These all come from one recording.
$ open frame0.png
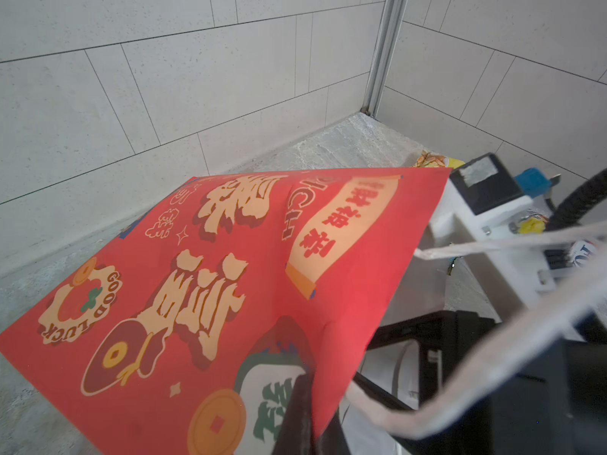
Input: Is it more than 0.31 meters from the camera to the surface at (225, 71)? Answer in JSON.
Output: {"value": true}
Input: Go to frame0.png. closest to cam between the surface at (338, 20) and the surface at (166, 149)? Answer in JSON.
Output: {"value": "surface at (166, 149)"}
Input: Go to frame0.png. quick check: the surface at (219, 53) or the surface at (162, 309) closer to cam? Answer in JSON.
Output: {"value": "surface at (162, 309)"}
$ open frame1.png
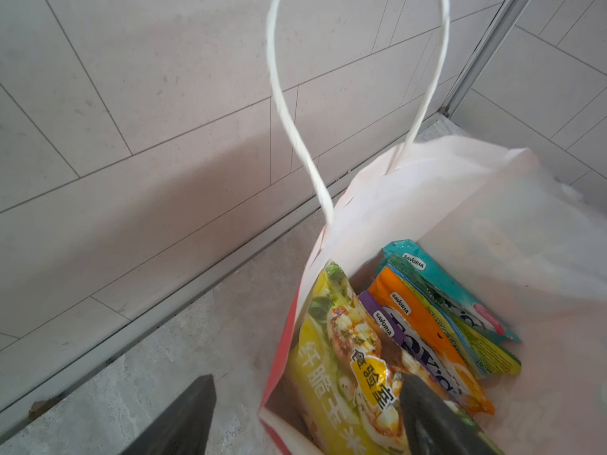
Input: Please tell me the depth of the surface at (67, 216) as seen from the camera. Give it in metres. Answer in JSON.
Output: {"value_m": 0.209}
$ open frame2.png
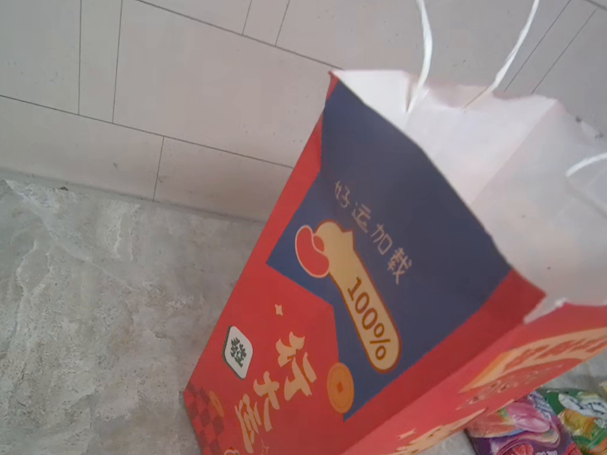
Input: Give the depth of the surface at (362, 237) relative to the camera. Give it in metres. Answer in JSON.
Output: {"value_m": 0.157}
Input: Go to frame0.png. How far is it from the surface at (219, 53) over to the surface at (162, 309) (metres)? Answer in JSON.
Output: {"value_m": 0.368}
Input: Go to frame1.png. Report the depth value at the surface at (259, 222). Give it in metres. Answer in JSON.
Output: {"value_m": 0.405}
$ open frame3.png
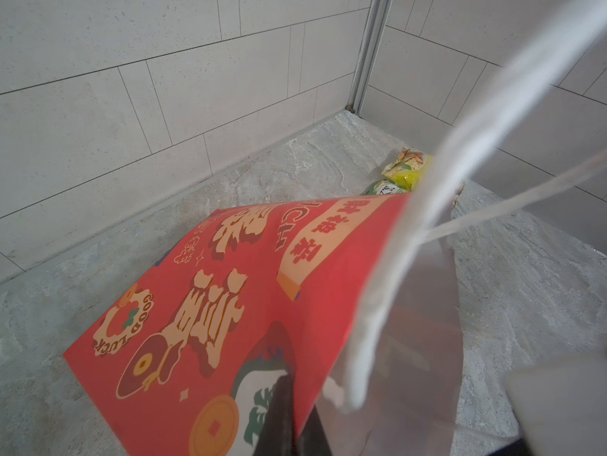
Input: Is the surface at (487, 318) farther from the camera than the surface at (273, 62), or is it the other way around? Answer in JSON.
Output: {"value": "surface at (273, 62)"}
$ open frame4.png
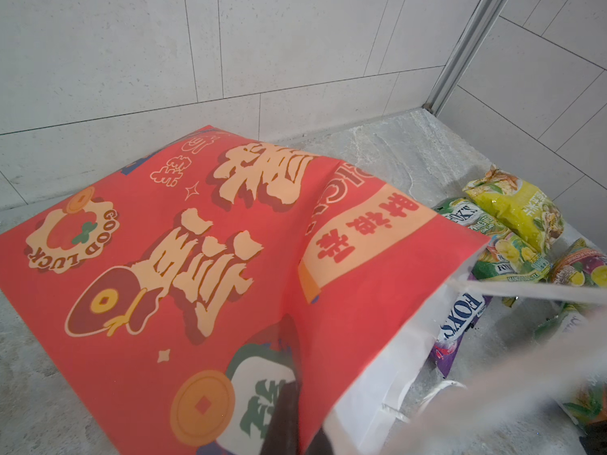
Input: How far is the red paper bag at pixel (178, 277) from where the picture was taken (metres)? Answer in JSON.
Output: {"value_m": 0.143}
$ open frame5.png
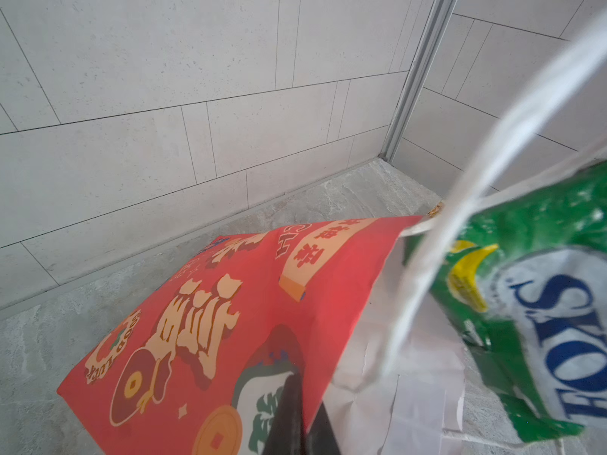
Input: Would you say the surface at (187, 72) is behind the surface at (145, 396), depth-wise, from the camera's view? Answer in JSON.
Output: {"value": true}
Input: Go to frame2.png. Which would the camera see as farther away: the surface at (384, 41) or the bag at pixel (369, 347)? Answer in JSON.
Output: {"value": "surface at (384, 41)"}
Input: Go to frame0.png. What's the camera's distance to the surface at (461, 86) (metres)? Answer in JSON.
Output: {"value_m": 0.562}
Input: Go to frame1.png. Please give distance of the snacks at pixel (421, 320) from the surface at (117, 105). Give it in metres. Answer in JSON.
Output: {"value_m": 0.307}
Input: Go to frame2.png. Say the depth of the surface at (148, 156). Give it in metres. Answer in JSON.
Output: {"value_m": 0.511}
